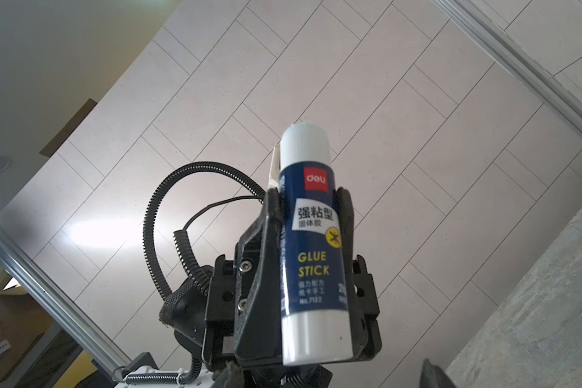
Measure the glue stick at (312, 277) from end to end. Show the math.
True size ≈ 9.2 cm
Endpoints: (303, 122), (318, 363)
Apparent size = sqrt((318 - 303)^2 + (363 - 122)^2) = 241 px
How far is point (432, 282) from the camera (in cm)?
67.2
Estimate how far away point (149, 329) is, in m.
0.692
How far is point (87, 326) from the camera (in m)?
0.683
